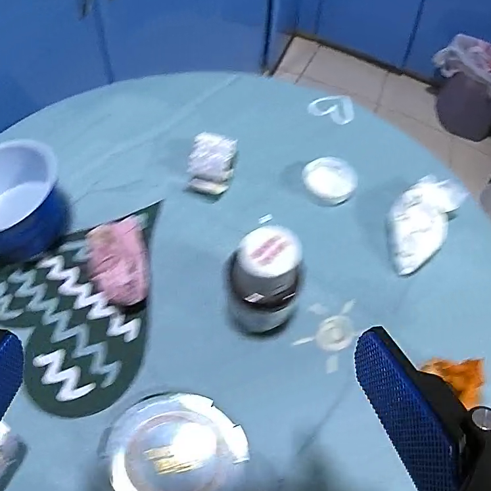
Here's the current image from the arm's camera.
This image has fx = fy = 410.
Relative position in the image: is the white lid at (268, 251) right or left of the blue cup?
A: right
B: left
A
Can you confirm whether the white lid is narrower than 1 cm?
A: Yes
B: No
B
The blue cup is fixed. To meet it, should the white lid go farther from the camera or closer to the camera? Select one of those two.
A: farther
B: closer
A
